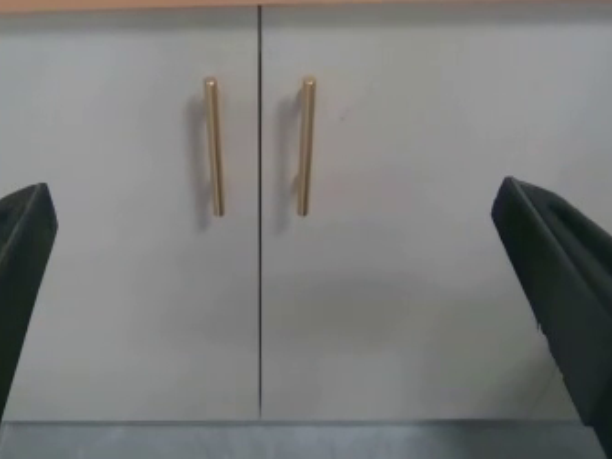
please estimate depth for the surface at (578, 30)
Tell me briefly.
The depth of the surface at (578, 30) is 17.9 inches.
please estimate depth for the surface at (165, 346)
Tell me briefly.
The depth of the surface at (165, 346) is 27.7 inches.
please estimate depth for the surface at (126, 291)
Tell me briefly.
The depth of the surface at (126, 291) is 24.6 inches.
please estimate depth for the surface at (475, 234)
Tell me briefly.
The depth of the surface at (475, 234) is 23.8 inches.
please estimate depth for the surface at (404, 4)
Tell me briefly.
The depth of the surface at (404, 4) is 16.8 inches.
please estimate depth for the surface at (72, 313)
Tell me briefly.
The depth of the surface at (72, 313) is 25.3 inches.
